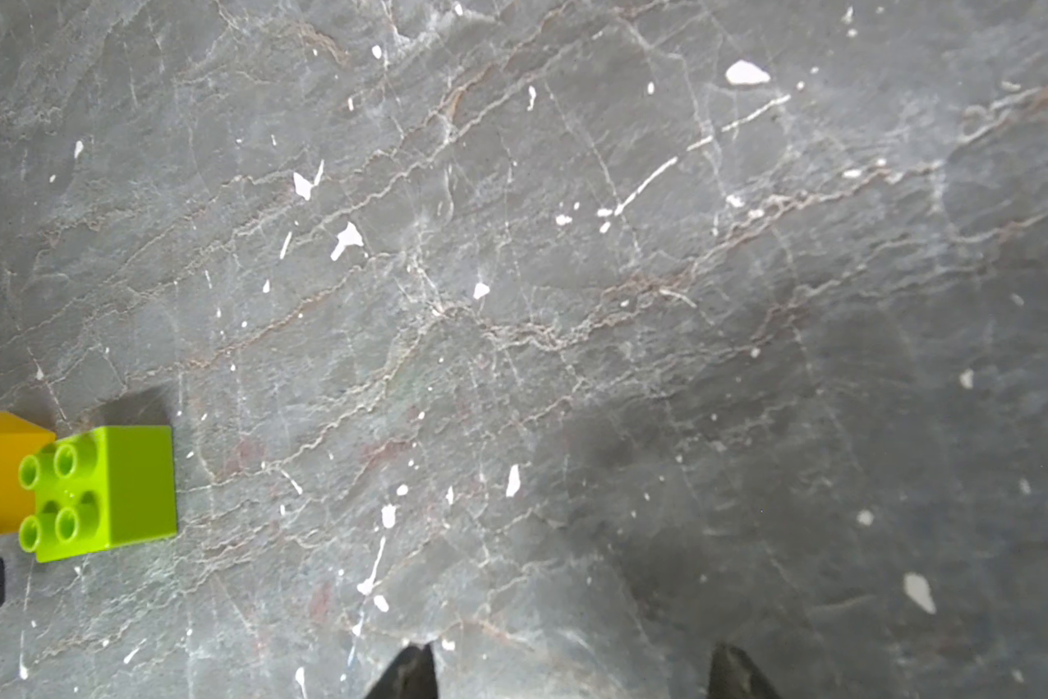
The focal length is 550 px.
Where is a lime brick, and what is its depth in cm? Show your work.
Location: (100, 480)
Endpoints: (84, 433), (108, 549)
Size in the image = √((108 - 84)² + (549 - 433)²) = 118 px
Actual size ≈ 3.1 cm
Depth = focal length · actual size / size in the image = 550 · 3.1 / 118 = 14.4 cm
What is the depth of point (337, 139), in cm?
16.2
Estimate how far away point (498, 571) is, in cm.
13.2
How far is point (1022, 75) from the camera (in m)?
0.106
